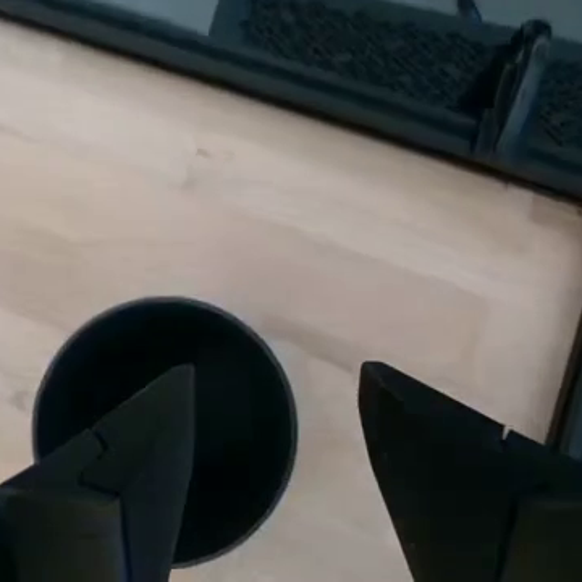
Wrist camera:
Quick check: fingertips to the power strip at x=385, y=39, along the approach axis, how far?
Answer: approximately 22.5 centimeters
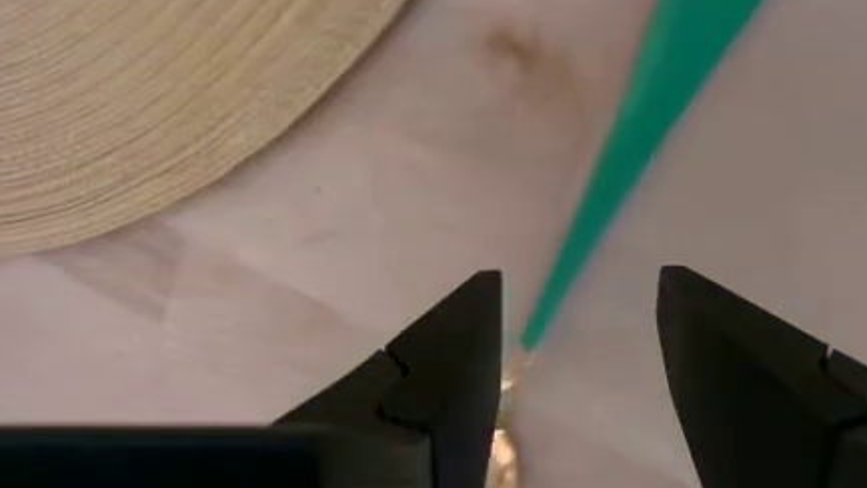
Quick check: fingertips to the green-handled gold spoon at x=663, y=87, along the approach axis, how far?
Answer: approximately 2.2 centimeters
